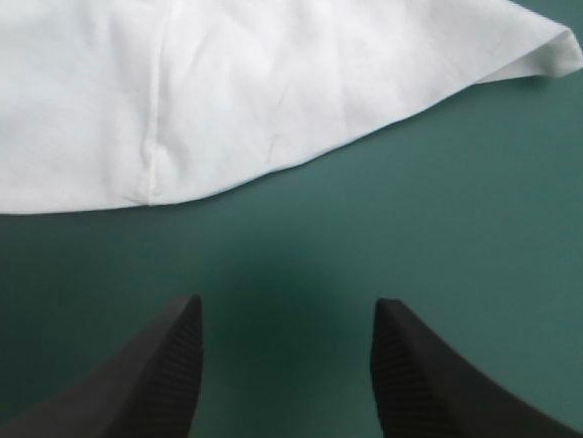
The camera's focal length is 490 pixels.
i need the depth for the spot at pixel x=580, y=304
In cm, please.
=> 21.1 cm
Tell me how far into the scene the spot at pixel x=498, y=312 sits, measured from the camera. In cm, please.
=> 20.8 cm
the camera and the spot at pixel x=197, y=419 less than 50 cm apart? (Y/N)
=> Y
More than 40 cm between the camera and the spot at pixel x=43, y=391? (Y/N)
=> N
